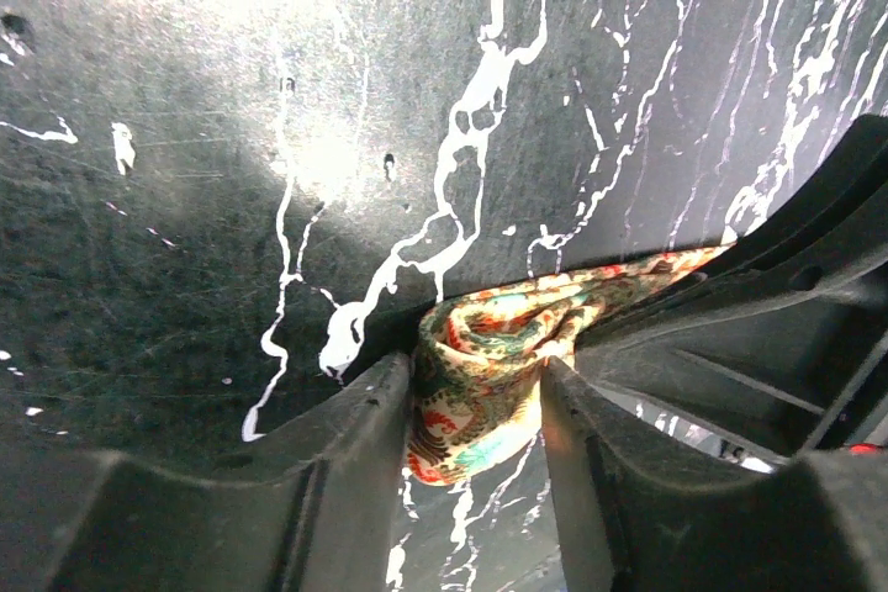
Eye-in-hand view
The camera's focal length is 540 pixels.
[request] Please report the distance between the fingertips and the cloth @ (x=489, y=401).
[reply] The cloth @ (x=489, y=401) is 1.5 centimeters away.
